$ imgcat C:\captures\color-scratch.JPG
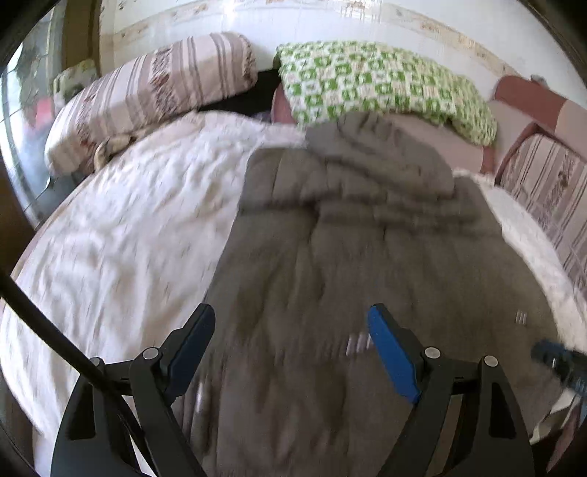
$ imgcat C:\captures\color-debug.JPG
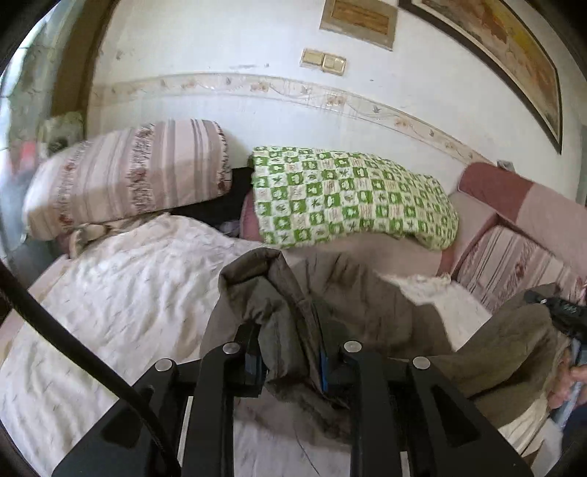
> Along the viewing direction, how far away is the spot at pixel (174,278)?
Roughly 479 mm
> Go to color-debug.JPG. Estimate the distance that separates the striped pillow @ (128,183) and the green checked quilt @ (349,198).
Roughly 616 mm
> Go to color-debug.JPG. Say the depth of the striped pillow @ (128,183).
Roughly 486 mm
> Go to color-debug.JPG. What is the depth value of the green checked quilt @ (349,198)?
Roughly 596 mm
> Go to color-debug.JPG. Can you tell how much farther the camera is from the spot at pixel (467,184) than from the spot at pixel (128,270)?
Roughly 390 mm
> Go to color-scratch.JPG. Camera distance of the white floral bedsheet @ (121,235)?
Roughly 274 mm
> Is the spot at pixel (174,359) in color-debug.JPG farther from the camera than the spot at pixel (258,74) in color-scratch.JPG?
No
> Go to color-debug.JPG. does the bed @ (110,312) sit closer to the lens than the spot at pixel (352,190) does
Yes
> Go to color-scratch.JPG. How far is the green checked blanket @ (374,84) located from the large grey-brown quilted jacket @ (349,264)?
Roughly 501 mm
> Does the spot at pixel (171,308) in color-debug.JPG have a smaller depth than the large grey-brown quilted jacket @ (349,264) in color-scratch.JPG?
No
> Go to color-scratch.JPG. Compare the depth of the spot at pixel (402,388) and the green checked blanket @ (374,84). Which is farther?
The green checked blanket @ (374,84)
